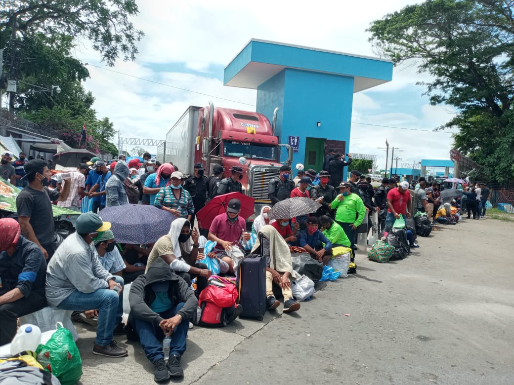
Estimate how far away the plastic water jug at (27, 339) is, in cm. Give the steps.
Edge pixels: (25, 324), (25, 351)
Actual span ≈ 20.9 cm
Span in the image = 351 - 324 = 27 px
Focal length ≈ 400 px
Depth = focal length × actual span / span in the image = 400 × 20.9 / 27 = 309.6 cm
